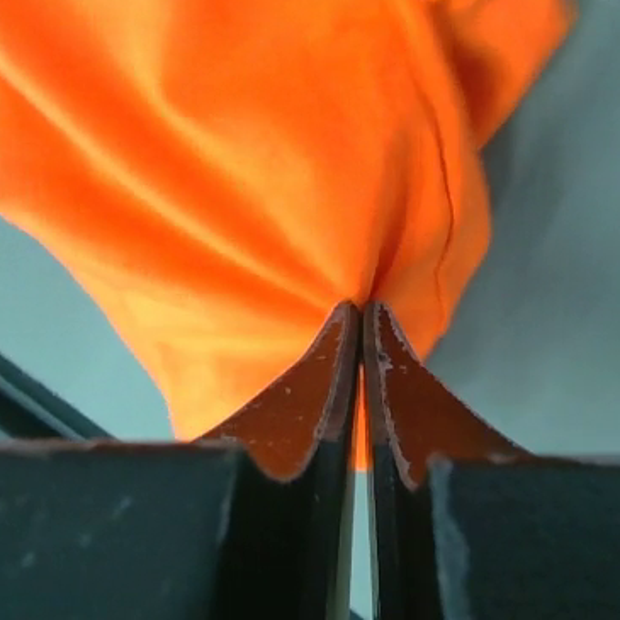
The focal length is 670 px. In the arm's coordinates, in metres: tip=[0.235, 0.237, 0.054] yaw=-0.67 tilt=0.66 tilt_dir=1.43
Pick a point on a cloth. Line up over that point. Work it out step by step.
Cloth: at (221, 43)
Where the gripper would land: (423, 242)
Gap right in the picture ≈ -0.035 m
Gap up in the picture ≈ 0.056 m
Picture right, in the arm's axes = (cos(yaw), sin(yaw)) = (cos(-0.67), sin(-0.67)) = (0.784, -0.621)
Picture up, in the arm's axes = (-sin(yaw), cos(yaw)) = (0.621, 0.784)
Move = gap right × picture right + gap up × picture up = -0.035 × (0.784, -0.621) + 0.056 × (0.621, 0.784) = (0.007, 0.066) m
Goal = tip + move = (0.235, 0.237) + (0.007, 0.066) = (0.242, 0.303) m
Length of the move = √(0.007² + 0.066²) = 0.066 m
Lined up already (within 0.02 m)? 0.066 ≥ 0.02, so no
